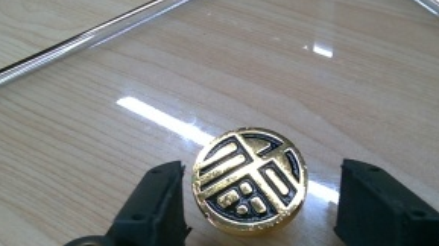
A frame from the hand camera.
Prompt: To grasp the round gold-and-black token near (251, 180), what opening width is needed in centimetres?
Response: The physical width of the round gold-and-black token near (251, 180) comes out to 3 centimeters.

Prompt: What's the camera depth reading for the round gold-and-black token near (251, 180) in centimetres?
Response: Looking through the camera, the round gold-and-black token near (251, 180) is about 9 centimeters away.

